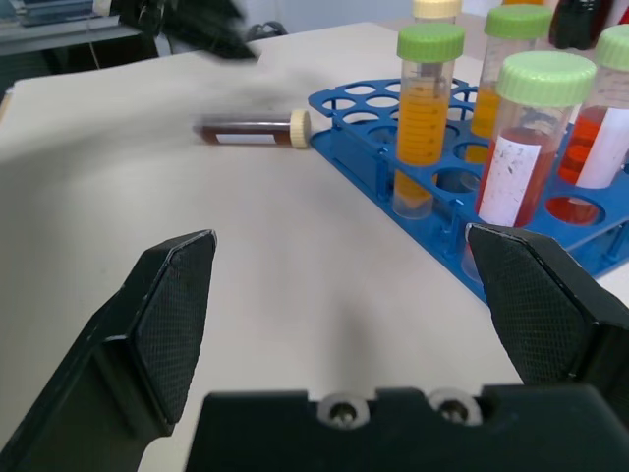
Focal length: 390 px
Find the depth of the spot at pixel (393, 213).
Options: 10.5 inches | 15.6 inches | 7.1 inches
10.5 inches
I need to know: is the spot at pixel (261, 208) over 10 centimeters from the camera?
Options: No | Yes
Yes
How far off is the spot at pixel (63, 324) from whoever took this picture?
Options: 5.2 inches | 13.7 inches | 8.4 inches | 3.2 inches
8.4 inches
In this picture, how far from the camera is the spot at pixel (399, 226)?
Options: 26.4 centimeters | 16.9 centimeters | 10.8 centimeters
26.4 centimeters
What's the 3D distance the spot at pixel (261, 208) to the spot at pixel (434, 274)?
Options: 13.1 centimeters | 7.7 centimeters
13.1 centimeters
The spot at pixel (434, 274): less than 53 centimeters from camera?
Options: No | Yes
Yes
